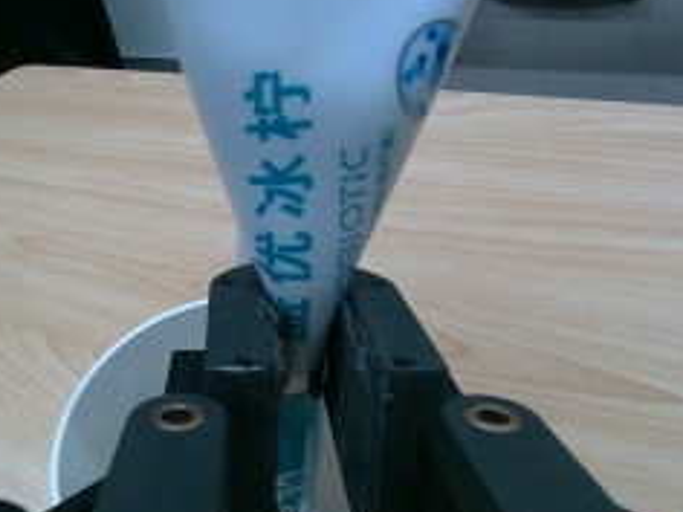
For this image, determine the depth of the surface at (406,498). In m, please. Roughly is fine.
0.08 m.
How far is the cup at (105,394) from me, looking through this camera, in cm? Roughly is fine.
15 cm.
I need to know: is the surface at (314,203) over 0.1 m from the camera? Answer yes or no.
No.
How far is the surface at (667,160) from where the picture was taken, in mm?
334 mm.
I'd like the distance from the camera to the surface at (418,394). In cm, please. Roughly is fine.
8 cm.
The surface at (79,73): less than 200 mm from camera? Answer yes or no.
No.
